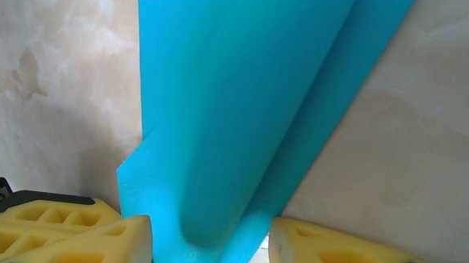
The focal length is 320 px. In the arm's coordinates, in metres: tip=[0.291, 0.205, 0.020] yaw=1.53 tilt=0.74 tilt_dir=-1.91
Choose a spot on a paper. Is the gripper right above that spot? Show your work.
Paper: pixel (259, 100)
Going straight down, the gripper lands at: (213, 231)
Offset right in the image ~ 0.016 m
Offset up in the image ~ 0.043 m
Image right, in the arm's axes = (cos(yaw), sin(yaw)) = (cos(1.53), sin(1.53)) = (0.041, 0.999)
Image up, in the arm's axes = (-sin(yaw), cos(yaw)) = (-0.999, 0.041)
Move = offset right * image right + offset up * image up = 0.016 * (0.041, 0.999) + 0.043 * (-0.999, 0.041) = (-0.042, 0.018) m
Target = tip + move = (0.291, 0.205) + (-0.042, 0.018) = (0.249, 0.223) m
Distance to move = sqrt((-0.042)**2 + 0.018**2) = 0.046 m
Lined up (within 0.02 m)? 0.046 >= 0.02, so no
